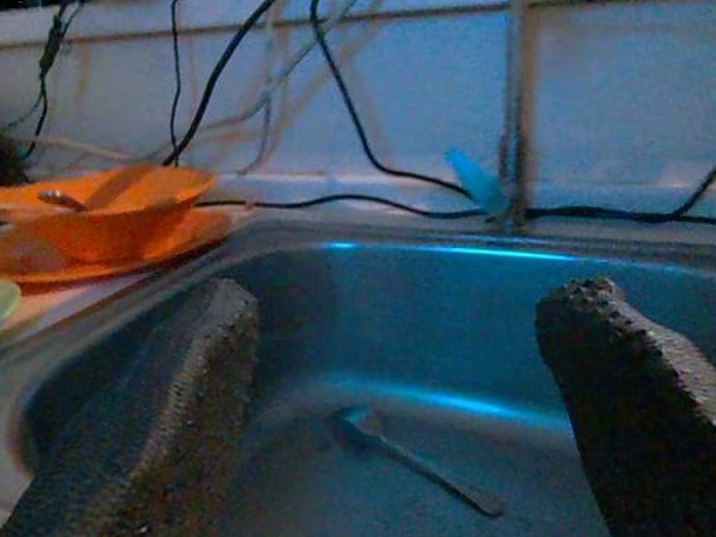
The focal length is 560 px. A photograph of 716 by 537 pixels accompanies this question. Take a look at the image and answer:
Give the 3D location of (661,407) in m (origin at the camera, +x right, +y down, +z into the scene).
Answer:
(0.038, 0.017, 0.067)

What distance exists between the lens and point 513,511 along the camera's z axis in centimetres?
44.0

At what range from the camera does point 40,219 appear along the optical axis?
450mm

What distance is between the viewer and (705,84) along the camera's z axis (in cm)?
46.2

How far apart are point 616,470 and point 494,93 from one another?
498mm

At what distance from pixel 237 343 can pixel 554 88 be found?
0.500 meters

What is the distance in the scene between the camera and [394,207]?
0.603 m

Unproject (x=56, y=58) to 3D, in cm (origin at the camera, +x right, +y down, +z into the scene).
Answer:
(-38.8, -27.2, 70.2)

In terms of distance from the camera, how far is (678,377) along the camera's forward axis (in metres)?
0.066

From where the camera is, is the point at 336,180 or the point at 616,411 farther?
the point at 336,180

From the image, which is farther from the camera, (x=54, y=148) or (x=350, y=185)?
(x=54, y=148)

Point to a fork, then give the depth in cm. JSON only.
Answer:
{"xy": [413, 459], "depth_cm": 49.8}

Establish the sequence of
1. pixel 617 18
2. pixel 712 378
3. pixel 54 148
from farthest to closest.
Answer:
pixel 54 148
pixel 617 18
pixel 712 378

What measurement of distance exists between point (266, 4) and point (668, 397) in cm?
56.4

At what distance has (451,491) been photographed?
1.528ft

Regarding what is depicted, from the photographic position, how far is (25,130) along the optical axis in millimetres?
771

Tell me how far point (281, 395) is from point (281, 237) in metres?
0.160

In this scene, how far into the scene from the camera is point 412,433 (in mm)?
525
